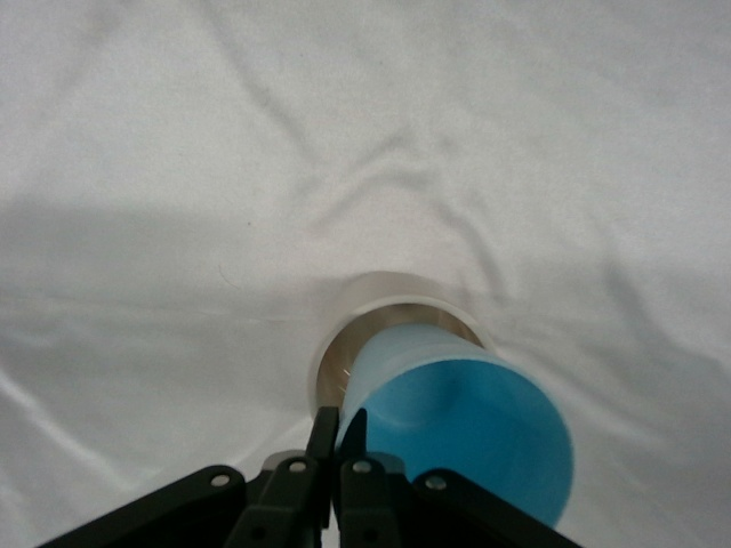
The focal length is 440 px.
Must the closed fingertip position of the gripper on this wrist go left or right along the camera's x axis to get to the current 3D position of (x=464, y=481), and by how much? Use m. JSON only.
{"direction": "right", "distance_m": 0.034}

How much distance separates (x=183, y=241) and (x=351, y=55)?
0.154m

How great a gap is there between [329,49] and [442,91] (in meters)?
0.072

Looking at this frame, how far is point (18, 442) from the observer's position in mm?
297

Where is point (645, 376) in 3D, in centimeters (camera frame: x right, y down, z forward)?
(19.7, 6.9, 31.2)

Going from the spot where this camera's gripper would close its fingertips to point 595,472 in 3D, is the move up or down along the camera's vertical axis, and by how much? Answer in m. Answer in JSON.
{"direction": "down", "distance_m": 0.081}

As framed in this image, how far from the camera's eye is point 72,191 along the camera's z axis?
0.268m

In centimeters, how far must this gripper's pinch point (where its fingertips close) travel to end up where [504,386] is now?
7.1

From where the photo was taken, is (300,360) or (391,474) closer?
(391,474)

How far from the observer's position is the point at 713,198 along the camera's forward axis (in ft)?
0.952

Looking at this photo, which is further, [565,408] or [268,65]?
[565,408]

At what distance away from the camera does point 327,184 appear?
0.276 m

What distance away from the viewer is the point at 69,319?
0.283 meters

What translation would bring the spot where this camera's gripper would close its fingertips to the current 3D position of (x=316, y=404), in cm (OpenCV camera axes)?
(-2.2, 1.5, 10.8)

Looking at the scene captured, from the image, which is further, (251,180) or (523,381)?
(251,180)

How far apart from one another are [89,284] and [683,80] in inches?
15.60

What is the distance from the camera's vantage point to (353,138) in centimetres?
27.2

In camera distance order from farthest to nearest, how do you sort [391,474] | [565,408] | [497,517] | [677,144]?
[565,408] > [677,144] > [391,474] > [497,517]

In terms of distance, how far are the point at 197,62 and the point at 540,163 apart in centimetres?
21.8

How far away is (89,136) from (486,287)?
10.37 inches

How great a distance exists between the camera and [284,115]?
267mm

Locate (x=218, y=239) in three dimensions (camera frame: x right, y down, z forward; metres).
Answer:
(-0.095, -0.025, 0.279)

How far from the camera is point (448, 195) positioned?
0.923ft

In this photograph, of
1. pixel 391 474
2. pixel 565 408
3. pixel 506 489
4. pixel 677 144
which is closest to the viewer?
pixel 391 474

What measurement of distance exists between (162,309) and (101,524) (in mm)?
209

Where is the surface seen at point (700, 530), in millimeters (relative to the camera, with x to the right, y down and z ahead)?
(255, 194, 339)

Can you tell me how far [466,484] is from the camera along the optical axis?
11.0 centimetres
